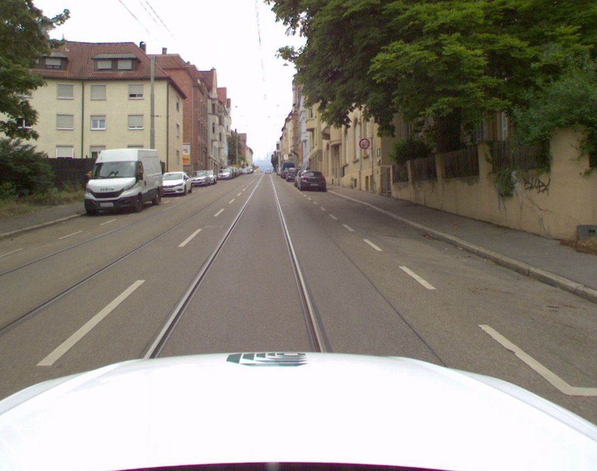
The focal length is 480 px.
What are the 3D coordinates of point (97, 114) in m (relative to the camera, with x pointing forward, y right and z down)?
(42.07, -18.65, -10.95)

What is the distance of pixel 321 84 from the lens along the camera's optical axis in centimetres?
1539

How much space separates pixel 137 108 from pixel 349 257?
39.0 metres

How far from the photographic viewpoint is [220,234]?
11.6 meters

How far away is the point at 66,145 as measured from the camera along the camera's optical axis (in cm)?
4174

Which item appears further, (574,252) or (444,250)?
(444,250)

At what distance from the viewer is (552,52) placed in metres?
10.6

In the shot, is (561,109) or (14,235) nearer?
(561,109)

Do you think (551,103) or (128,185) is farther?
(128,185)

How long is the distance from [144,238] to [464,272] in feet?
22.1

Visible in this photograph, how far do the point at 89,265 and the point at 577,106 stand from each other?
31.4 ft

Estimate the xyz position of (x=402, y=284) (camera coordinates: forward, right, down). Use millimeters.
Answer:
(6784, 1354, 625)

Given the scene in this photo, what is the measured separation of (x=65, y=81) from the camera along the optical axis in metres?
41.1

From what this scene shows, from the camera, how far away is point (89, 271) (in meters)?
7.27

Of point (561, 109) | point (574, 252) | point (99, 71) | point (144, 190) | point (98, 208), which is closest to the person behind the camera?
point (574, 252)

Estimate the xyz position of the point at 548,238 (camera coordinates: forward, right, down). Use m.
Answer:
(10.29, 4.99, 0.01)

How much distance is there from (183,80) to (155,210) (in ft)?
158

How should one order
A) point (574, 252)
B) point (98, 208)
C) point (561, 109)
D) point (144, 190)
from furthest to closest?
point (144, 190) > point (98, 208) > point (561, 109) > point (574, 252)

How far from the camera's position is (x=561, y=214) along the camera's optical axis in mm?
10056

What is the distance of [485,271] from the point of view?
323 inches

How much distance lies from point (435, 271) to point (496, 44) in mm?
6770

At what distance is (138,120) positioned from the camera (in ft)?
139

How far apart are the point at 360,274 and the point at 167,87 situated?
40.2m
